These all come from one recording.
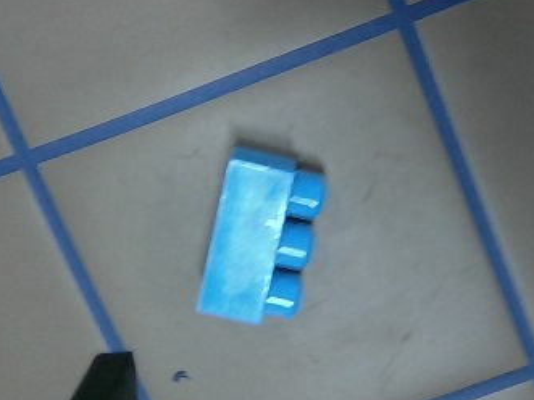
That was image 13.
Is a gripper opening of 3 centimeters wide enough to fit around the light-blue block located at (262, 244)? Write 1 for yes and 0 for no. 0
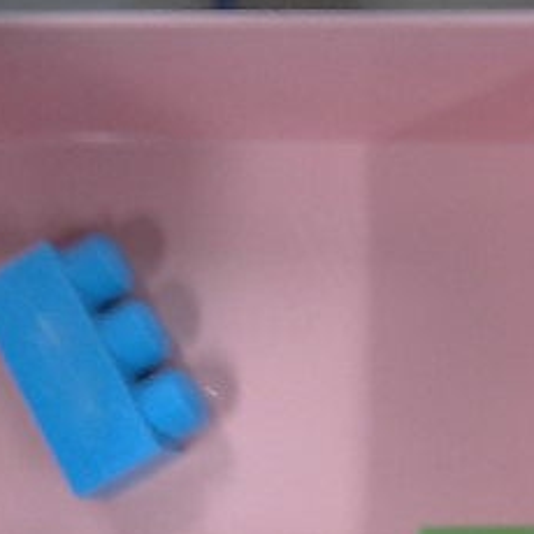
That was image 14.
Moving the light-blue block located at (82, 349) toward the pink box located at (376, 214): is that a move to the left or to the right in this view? Right.
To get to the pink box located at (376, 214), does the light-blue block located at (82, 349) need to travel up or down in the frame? Up.
